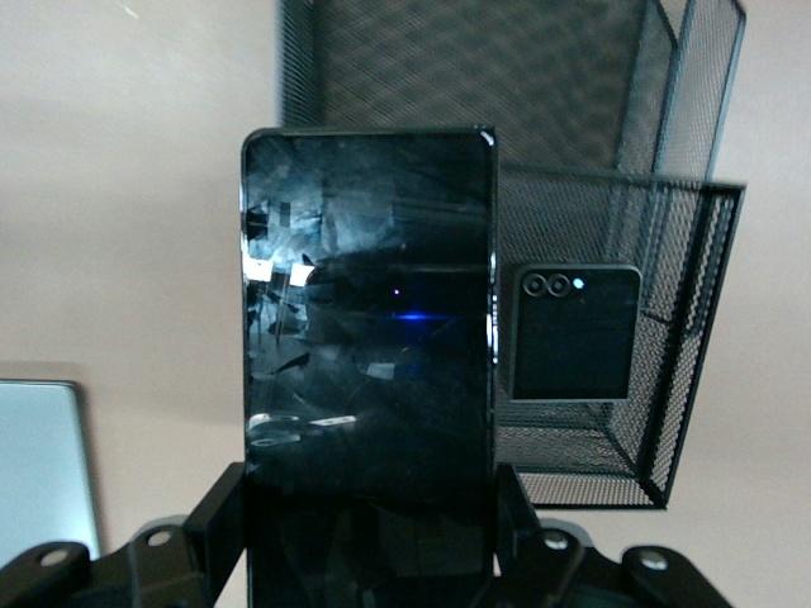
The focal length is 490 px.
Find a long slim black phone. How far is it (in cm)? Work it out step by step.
Location: (368, 227)
Edges: (245, 367), (491, 367)
Apparent size = 491 - 245 = 246 px
Actual size ≈ 7.0 cm
Depth = focal length · actual size / apparent size = 490 · 7.0 / 246 = 13.9 cm
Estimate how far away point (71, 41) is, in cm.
35.6
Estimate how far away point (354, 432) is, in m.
0.139
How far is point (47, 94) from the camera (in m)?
0.365
